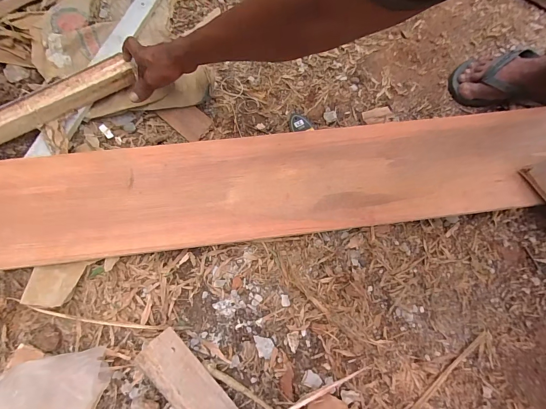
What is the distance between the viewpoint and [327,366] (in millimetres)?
452

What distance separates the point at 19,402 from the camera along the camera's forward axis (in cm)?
38.0

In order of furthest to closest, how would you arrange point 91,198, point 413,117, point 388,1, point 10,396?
1. point 413,117
2. point 91,198
3. point 10,396
4. point 388,1

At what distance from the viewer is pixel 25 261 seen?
0.454 m

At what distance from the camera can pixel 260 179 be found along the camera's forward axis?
0.521m

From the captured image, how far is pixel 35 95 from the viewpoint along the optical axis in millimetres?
516

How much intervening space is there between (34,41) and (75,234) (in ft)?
1.498

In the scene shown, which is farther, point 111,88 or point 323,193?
point 111,88

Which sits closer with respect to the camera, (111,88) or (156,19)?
(111,88)

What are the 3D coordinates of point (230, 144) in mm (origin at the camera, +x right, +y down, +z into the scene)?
(-74, -105, 539)

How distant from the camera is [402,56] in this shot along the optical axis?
0.664m

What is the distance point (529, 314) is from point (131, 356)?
0.611 metres

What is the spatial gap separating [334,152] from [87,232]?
426 millimetres

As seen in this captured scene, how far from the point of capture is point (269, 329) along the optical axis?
1.519 ft

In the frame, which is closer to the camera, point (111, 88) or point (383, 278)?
point (383, 278)

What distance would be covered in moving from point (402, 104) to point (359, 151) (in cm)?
16.5

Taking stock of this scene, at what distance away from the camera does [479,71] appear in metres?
0.624

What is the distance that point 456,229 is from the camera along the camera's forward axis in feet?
1.770

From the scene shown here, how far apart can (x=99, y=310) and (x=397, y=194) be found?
0.510 m

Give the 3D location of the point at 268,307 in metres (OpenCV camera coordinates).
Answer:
(-0.008, 0.158, 0.476)

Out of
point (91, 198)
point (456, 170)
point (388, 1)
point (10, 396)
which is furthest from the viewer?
point (456, 170)

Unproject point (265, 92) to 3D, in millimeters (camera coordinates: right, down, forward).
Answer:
(-15, -221, 613)

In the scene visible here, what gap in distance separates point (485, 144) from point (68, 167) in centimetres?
73.2
